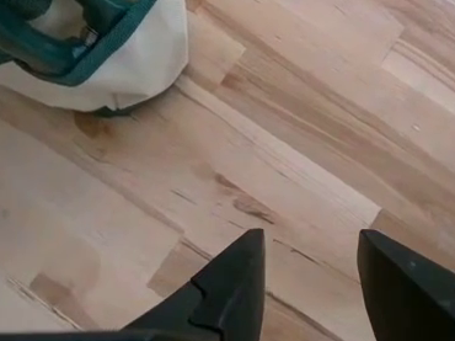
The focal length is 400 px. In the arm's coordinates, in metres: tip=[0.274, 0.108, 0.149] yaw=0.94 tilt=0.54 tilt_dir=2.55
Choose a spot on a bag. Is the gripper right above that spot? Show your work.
Bag: pixel (58, 22)
Going straight down, the gripper lands at: (302, 246)
Gap right in the image ≈ -0.105 m
Gap up in the image ≈ 0.091 m
Image right, in the arm's axes = (cos(yaw), sin(yaw)) = (cos(0.94), sin(0.94)) = (0.590, 0.808)
Image up, in the arm's axes = (-sin(yaw), cos(yaw)) = (-0.808, 0.590)
Move = gap right × image right + gap up × image up = -0.105 × (0.590, 0.808) + 0.091 × (-0.808, 0.590) = (-0.135, -0.031) m
New position = tip + move = (0.274, 0.108) + (-0.135, -0.031) = (0.139, 0.077) m
Distance to move = √((-0.135)² + (-0.031)²) = 0.139 m
Lined up (within 0.02 m)? 0.139 ≥ 0.02, so no
